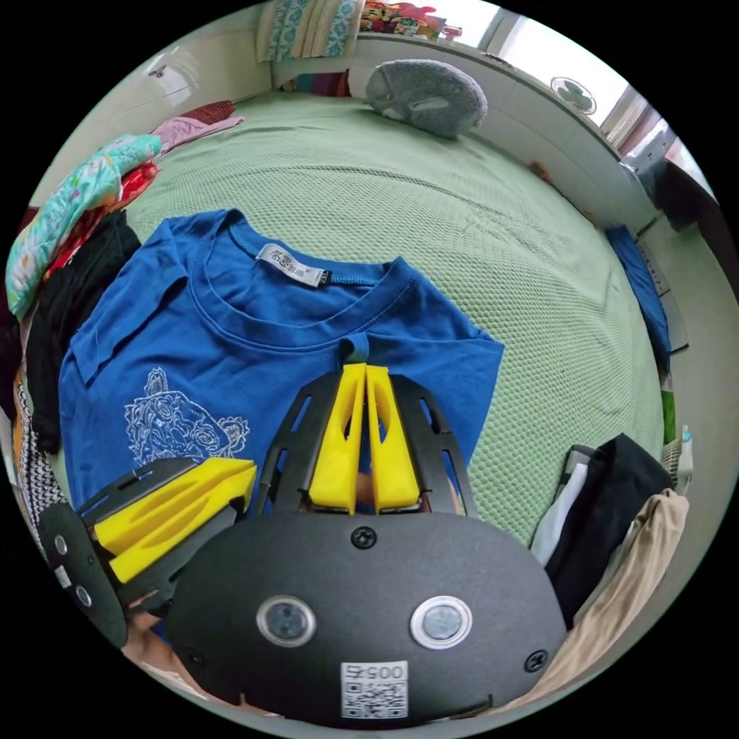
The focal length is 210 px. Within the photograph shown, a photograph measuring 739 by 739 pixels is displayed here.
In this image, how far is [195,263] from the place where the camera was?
0.148 meters

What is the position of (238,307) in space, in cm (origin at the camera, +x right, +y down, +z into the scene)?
(-10.7, -5.3, 14.8)

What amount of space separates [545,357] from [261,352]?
0.278 m

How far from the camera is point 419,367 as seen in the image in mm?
167

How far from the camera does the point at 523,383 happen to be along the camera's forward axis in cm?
17.8

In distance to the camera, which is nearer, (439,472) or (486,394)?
(439,472)

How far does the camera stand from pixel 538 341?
0.639 feet

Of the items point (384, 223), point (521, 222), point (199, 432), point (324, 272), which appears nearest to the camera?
point (199, 432)

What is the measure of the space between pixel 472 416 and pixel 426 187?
339 millimetres

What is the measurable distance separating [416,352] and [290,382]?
0.099 meters

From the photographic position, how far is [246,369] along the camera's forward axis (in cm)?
14.5

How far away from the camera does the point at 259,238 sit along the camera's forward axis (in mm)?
166

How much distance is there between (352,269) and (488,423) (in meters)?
0.174

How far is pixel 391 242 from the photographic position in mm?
193

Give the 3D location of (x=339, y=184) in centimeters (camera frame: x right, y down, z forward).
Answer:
(-4.3, -24.8, 21.6)

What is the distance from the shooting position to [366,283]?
168mm

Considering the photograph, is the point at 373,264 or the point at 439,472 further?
the point at 373,264

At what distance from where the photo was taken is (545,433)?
16.5cm

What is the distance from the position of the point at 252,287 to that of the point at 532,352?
0.275 metres

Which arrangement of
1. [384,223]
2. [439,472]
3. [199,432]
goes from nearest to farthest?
[439,472], [199,432], [384,223]

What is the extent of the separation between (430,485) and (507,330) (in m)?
0.192

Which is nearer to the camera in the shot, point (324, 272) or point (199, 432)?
point (199, 432)

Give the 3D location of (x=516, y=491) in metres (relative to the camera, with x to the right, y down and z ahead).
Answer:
(0.128, 0.104, 0.146)
